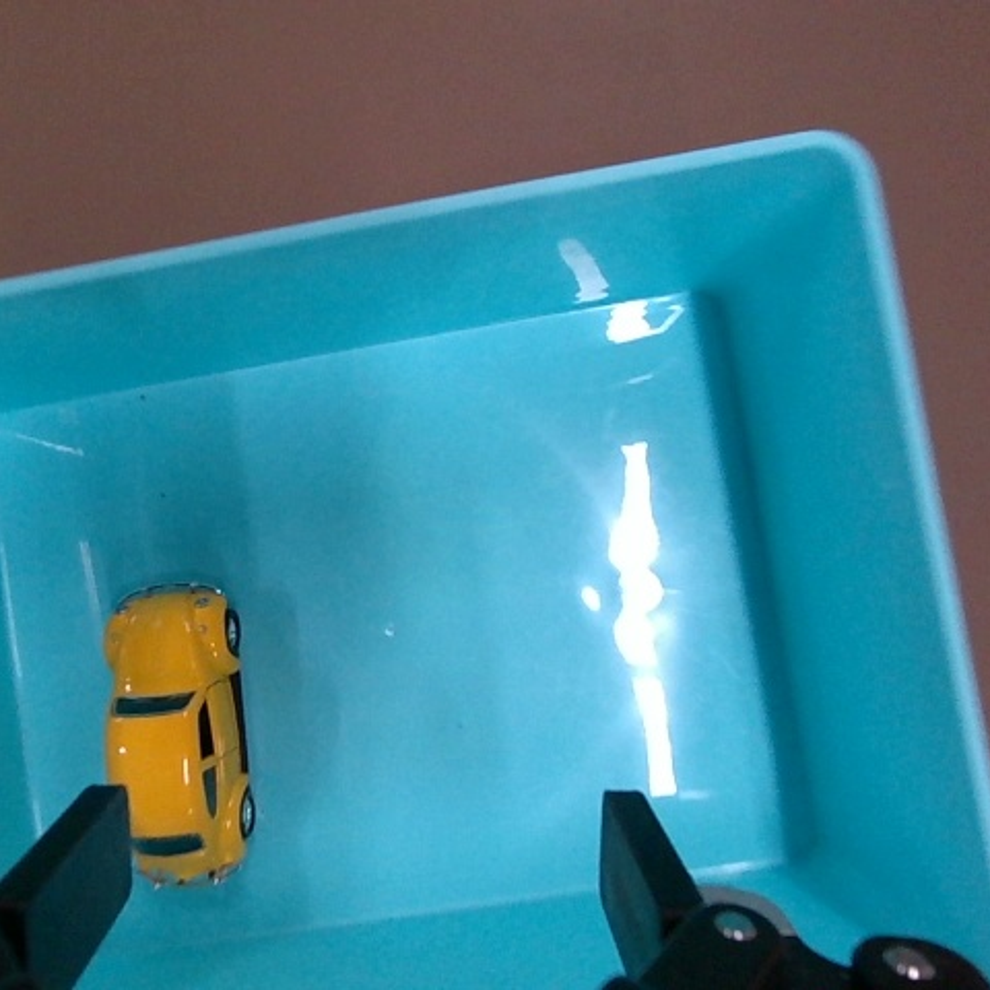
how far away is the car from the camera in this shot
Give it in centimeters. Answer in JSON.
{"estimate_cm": 27.5}

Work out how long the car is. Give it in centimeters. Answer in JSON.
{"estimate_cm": 10.8}

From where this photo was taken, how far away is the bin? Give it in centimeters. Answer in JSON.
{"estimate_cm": 21.5}

